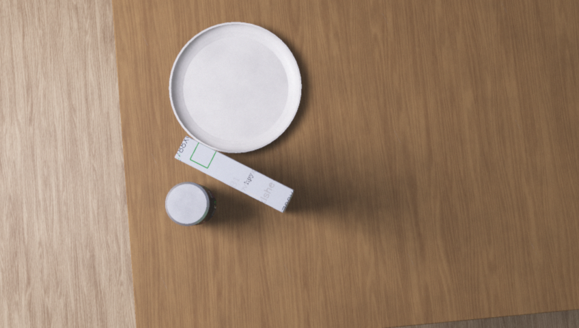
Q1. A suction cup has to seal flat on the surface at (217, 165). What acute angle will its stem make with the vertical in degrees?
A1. 0 deg

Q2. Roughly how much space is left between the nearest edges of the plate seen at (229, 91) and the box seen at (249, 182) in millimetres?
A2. 7mm

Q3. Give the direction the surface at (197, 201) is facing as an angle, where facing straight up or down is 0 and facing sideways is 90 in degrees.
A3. 0 deg

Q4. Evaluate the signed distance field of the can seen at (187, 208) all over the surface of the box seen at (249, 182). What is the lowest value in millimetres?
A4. 23mm

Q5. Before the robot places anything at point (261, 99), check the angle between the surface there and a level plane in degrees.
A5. 0 deg

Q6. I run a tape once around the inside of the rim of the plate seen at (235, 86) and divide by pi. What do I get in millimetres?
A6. 236mm

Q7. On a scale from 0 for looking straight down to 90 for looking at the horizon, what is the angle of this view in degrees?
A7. 4 deg

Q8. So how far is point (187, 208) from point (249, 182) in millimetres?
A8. 179mm

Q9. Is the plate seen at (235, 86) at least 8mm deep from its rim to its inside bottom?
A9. Yes

